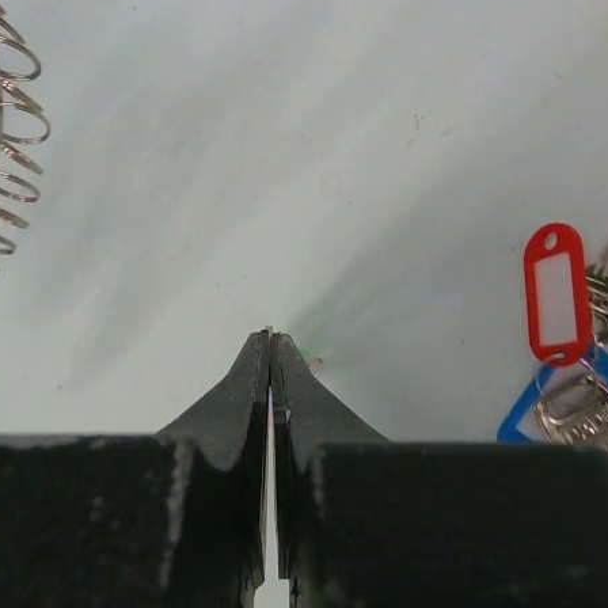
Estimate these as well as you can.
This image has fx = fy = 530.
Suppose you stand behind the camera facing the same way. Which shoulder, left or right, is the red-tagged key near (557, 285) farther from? left
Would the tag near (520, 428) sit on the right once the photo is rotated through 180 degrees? no
